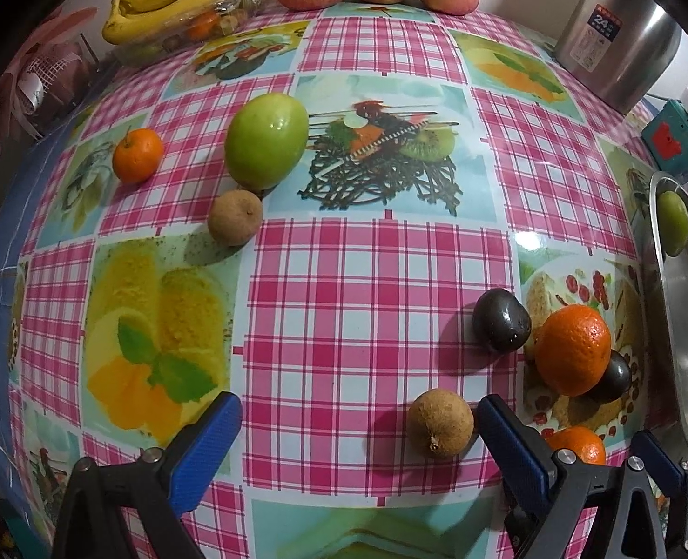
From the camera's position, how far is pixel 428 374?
4.30 inches

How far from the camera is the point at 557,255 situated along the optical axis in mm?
122

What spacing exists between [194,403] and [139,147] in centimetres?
14.7

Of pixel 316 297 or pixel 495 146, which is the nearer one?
pixel 316 297

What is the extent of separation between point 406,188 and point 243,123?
8.3cm

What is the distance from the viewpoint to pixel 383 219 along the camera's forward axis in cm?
12.9

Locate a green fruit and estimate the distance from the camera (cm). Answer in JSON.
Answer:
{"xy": [266, 140], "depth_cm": 10.8}

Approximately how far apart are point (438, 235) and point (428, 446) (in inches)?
3.53

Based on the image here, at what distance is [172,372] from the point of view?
4.43 inches

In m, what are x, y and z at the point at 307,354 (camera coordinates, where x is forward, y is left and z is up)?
(0.114, 0.015, -0.030)

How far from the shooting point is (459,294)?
4.66 inches

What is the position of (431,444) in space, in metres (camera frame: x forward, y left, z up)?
(0.081, -0.029, -0.055)

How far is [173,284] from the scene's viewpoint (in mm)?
125

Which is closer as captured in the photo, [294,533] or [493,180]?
[294,533]

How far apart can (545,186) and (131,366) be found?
9.95 inches

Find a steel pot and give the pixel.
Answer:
(618,44)

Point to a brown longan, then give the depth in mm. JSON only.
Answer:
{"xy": [441, 422], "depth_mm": 82}

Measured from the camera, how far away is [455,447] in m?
0.08

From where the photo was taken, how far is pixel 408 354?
0.367 feet
